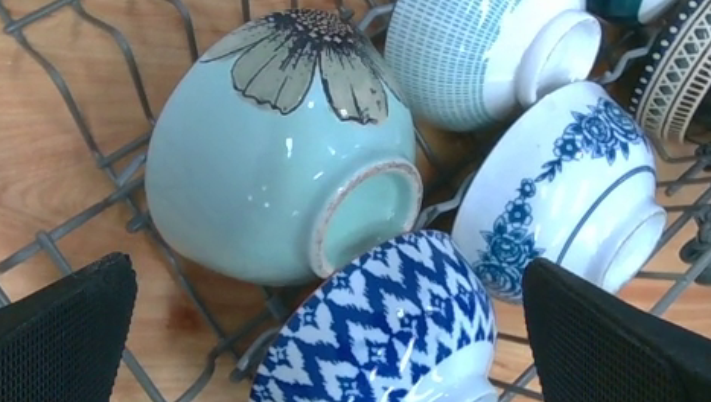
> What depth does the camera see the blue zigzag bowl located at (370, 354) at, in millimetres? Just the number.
232
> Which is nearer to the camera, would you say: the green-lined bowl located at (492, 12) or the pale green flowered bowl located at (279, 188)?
pale green flowered bowl
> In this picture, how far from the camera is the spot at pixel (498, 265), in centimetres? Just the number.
29.4
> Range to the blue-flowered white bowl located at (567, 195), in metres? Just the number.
0.277
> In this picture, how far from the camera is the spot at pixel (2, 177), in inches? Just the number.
10.8
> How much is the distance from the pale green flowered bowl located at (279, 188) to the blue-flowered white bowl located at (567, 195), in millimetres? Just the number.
125
